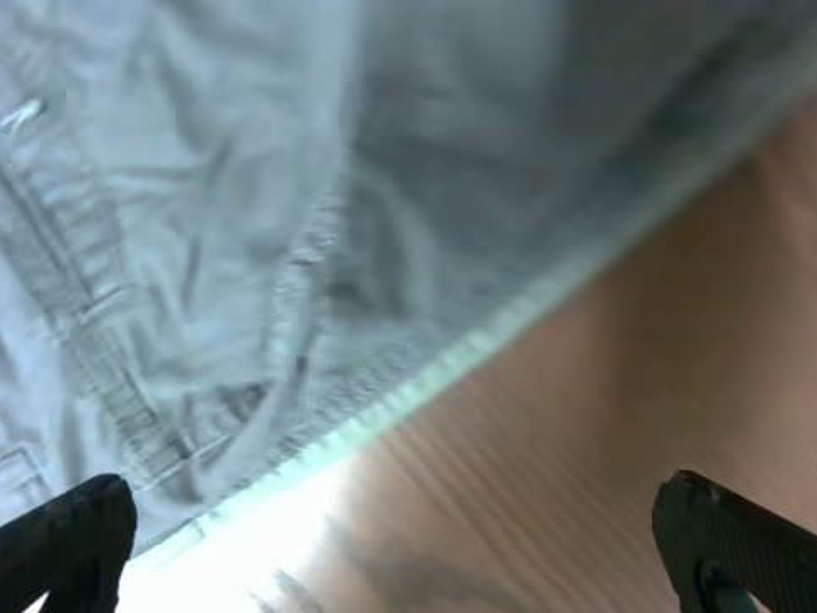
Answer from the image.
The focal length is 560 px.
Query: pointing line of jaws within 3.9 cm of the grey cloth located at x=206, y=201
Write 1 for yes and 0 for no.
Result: 0
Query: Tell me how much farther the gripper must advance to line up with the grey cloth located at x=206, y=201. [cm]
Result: 12.1 cm
